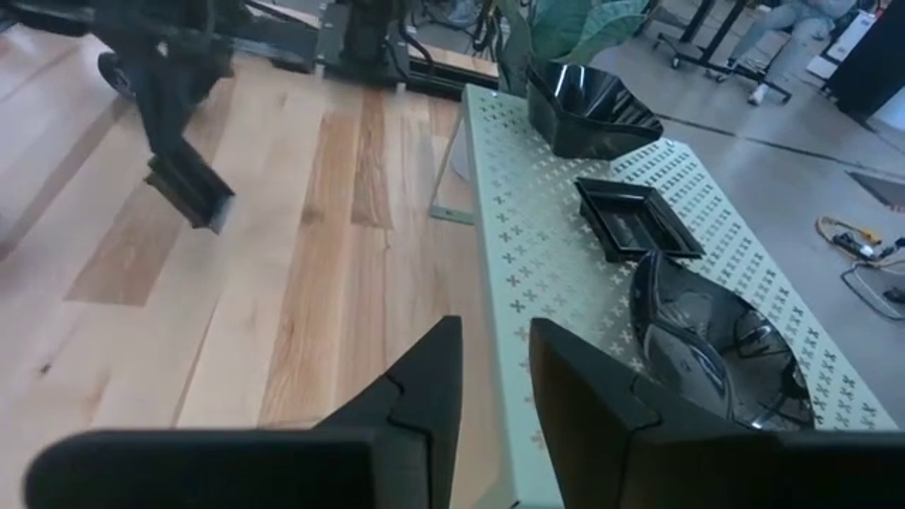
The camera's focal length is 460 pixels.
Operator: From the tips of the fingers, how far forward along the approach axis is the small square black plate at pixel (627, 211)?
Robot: 18.9 cm or so.
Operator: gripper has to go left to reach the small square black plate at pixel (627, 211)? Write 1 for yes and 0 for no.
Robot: 0
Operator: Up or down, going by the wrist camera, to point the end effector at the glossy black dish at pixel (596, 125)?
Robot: Up, in the camera frame.
